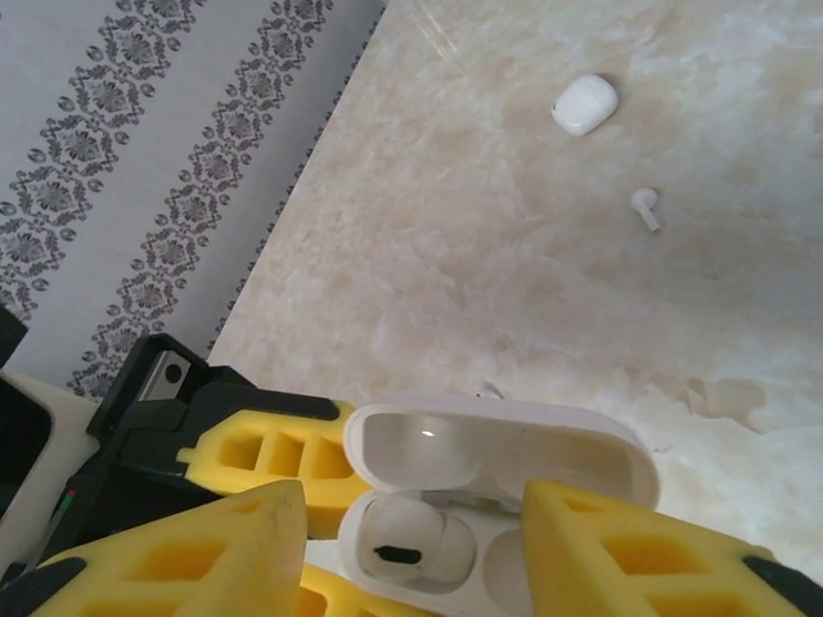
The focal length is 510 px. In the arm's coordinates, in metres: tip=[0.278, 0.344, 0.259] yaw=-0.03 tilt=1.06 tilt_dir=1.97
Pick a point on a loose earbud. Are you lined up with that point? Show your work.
Loose earbud: at (647, 206)
Where the gripper would land if it went straight down: (439, 508)
Offset right in the image ≈ 0.027 m
Offset up in the image ≈ 0.211 m
Image right, in the arm's axes = (cos(yaw), sin(yaw)) = (cos(-0.03), sin(-0.03)) = (1.000, -0.030)
Image up, in the arm's axes = (-sin(yaw), cos(yaw)) = (0.030, 1.000)
Move = offset right × image right + offset up × image up = 0.027 × (1.000, -0.030) + 0.211 × (0.030, 1.000) = (0.033, 0.210) m
Goal = tip + move = (0.278, 0.344) + (0.033, 0.210) = (0.311, 0.554) m
Distance to move = √(0.033² + 0.210²) = 0.213 m
Lined up (within 0.02 m)? 0.213 ≥ 0.02, so no
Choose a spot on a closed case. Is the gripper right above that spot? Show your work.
Closed case: at (584, 103)
Where the gripper would land if it went straight down: (439, 508)
Offset right in the image ≈ 0.005 m
Offset up in the image ≈ 0.311 m
Image right, in the arm's axes = (cos(yaw), sin(yaw)) = (cos(-0.03), sin(-0.03)) = (1.000, -0.030)
Image up, in the arm's axes = (-sin(yaw), cos(yaw)) = (0.030, 1.000)
Move = offset right × image right + offset up × image up = 0.005 × (1.000, -0.030) + 0.311 × (0.030, 1.000) = (0.014, 0.311) m
Goal = tip + move = (0.278, 0.344) + (0.014, 0.311) = (0.292, 0.655) m
Distance to move = √(0.014² + 0.311²) = 0.311 m
Lined up (within 0.02 m)? 0.311 ≥ 0.02, so no
